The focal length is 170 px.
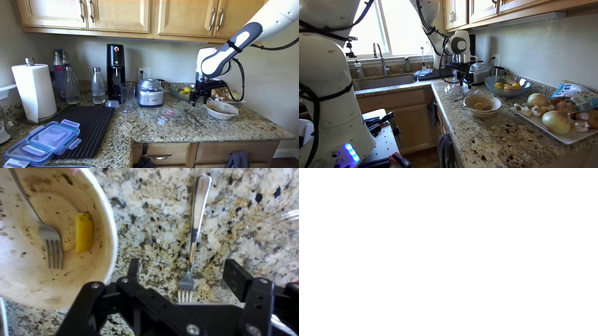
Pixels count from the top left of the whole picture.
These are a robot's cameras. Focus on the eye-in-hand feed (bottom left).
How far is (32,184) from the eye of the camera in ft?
0.726

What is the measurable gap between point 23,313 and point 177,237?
317 millimetres

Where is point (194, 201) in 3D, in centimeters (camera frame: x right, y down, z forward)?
(5.8, -6.7, 22.6)

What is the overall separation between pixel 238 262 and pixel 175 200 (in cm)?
13.6

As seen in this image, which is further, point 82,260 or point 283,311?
point 82,260

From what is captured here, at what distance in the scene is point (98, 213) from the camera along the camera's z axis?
22.4 centimetres

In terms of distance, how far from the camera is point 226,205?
228 millimetres

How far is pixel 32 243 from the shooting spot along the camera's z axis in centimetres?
25.8

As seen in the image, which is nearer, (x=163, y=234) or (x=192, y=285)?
(x=163, y=234)

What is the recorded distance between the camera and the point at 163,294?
287 mm

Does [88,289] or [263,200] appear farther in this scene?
[263,200]

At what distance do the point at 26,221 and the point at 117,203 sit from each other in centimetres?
13.3

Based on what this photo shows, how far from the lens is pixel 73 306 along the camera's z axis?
3.54 inches

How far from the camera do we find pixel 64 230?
24.5cm

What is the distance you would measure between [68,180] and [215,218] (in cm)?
19.7

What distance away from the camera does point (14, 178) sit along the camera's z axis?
0.213 metres

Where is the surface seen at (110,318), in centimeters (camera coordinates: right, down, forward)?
(-7.4, 12.2, 31.7)
